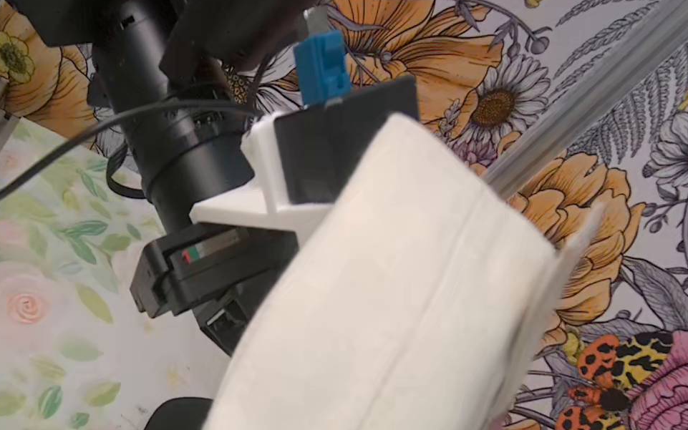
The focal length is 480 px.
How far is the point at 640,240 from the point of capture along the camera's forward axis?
2.188ft

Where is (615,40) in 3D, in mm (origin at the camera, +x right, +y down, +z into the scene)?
(313, -186, 770)

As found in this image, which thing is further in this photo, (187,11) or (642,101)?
(642,101)

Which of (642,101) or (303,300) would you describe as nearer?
(303,300)

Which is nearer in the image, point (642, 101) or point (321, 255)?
point (321, 255)

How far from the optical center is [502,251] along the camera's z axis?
9.2 centimetres

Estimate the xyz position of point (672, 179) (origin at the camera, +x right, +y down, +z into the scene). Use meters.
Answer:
(0.343, -0.024, 0.675)

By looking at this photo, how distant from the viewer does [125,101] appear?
0.225 meters

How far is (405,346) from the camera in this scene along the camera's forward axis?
8.1 centimetres

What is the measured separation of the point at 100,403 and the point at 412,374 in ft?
1.422

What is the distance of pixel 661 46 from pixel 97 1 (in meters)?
0.716

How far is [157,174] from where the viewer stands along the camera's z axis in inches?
8.53

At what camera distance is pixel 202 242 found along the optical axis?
192 millimetres

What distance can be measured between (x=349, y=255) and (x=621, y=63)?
77.5 centimetres

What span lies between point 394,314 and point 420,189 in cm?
2.2

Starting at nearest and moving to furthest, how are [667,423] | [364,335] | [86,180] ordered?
[364,335]
[667,423]
[86,180]

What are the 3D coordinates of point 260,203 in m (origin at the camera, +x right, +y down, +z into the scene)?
(-0.030, -0.004, 0.176)

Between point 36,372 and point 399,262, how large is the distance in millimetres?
437

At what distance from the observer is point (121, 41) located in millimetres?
225

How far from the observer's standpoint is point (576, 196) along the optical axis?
2.475 feet

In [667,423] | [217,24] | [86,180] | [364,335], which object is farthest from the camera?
[86,180]

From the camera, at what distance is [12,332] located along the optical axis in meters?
0.393
